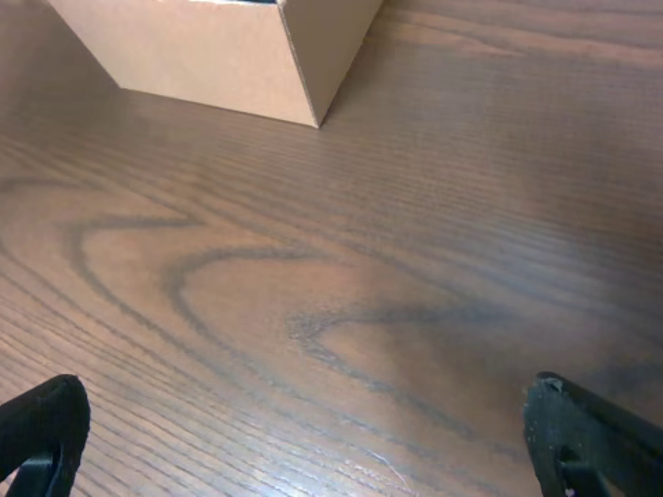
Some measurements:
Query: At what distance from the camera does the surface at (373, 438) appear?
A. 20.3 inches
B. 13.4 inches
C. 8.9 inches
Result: C.
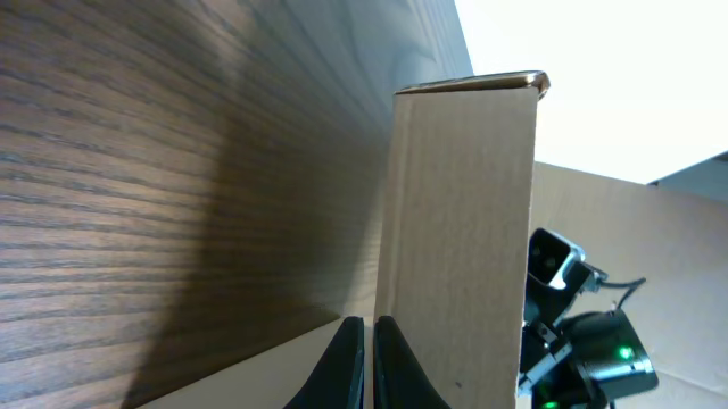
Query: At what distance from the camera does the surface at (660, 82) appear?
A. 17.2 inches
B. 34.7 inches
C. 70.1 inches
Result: A.
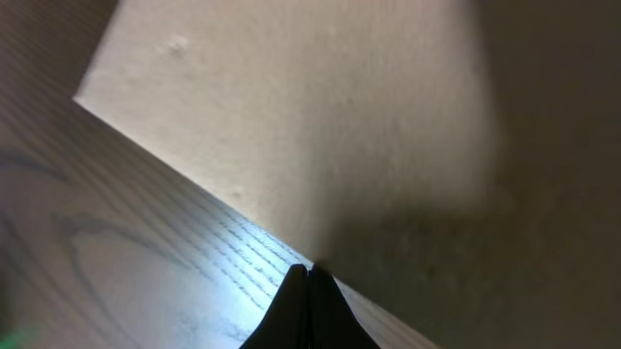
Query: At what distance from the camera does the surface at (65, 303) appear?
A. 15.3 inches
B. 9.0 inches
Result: B.
